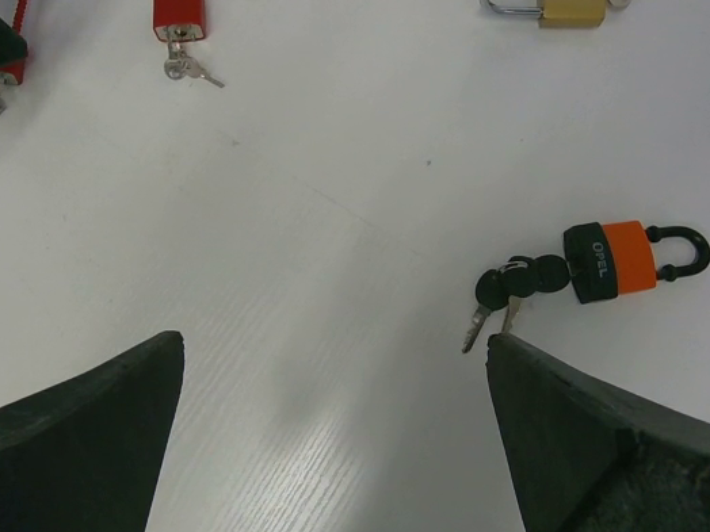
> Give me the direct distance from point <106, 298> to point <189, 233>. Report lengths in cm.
6.7
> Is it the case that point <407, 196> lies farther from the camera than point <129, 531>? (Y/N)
Y.
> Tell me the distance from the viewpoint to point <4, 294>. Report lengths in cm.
33.7
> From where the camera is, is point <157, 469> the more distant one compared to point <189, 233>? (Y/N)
N.
